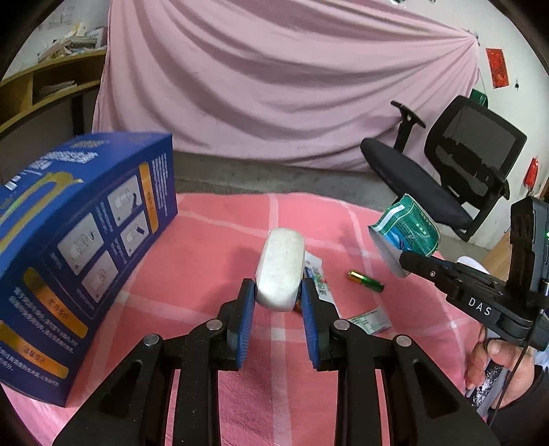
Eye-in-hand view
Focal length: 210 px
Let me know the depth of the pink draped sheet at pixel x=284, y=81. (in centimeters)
Roughly 70 cm from the viewpoint.
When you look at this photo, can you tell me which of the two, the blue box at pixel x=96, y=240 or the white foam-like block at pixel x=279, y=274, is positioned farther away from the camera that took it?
I think the white foam-like block.
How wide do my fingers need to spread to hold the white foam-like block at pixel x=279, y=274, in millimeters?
27 mm, roughly.
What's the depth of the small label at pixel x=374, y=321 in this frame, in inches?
Somewhere near 6 in.
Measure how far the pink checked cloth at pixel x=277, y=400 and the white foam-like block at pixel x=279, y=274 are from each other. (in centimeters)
It's about 8 cm.
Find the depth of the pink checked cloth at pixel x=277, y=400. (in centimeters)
9 cm.
